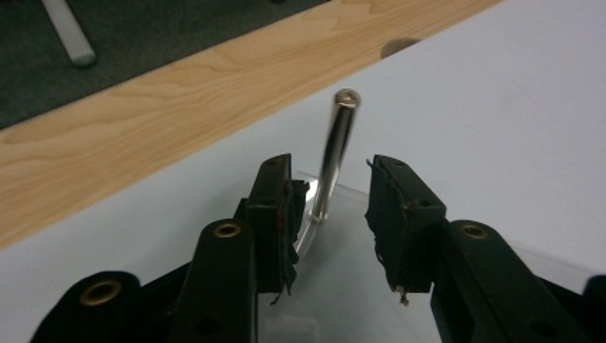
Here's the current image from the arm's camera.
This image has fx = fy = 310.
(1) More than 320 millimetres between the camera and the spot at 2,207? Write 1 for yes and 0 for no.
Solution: 0
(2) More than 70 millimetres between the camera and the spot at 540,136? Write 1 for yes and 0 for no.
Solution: 1
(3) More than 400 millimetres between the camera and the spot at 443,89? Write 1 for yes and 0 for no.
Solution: 0
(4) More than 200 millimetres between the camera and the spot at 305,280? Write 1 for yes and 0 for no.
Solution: 0
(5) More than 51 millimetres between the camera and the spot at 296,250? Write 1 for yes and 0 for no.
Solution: 1
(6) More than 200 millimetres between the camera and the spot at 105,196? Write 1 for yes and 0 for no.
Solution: 0
